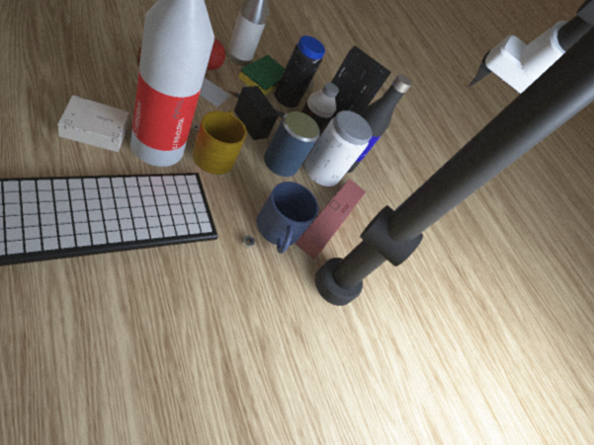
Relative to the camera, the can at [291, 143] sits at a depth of 28 inches.
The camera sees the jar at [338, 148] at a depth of 29 inches.
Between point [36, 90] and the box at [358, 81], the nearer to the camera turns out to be point [36, 90].
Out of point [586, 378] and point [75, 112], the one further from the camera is point [586, 378].
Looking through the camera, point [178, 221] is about 24 inches away.
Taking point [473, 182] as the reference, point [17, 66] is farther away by 10 inches.
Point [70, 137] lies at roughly 25 inches from the camera.
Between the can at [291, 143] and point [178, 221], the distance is 10 inches.
